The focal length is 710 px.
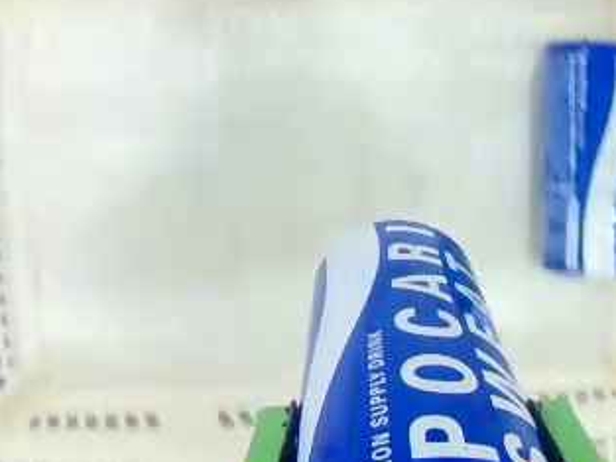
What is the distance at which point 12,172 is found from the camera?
1.303 ft

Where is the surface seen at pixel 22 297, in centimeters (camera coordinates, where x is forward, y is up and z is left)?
(40.0, -3.9, 17.1)

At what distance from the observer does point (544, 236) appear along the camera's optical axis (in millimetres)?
389

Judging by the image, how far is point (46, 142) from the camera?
1.335 ft

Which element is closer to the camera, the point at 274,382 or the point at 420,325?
the point at 420,325

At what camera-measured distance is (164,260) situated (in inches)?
16.35

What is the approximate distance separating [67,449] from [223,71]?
0.224 meters

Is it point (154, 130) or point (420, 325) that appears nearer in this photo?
point (420, 325)

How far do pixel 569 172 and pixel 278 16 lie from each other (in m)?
0.187

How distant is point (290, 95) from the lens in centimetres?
40.6

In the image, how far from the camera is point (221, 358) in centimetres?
42.1

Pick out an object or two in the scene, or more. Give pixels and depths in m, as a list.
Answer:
- Shopping basket (239, 120): 0.408 m
- cream slotted plastic basket (199, 160): 0.410 m
- blue-and-white aluminium can (416, 376): 0.131 m

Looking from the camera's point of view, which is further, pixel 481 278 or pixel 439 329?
pixel 481 278

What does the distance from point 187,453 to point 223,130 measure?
18.3cm

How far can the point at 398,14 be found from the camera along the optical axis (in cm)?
40.2

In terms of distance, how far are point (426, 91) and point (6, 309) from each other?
0.272 m

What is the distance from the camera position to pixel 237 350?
0.421 meters

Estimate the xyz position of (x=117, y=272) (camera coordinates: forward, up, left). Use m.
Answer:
(0.415, -0.024, 0.114)
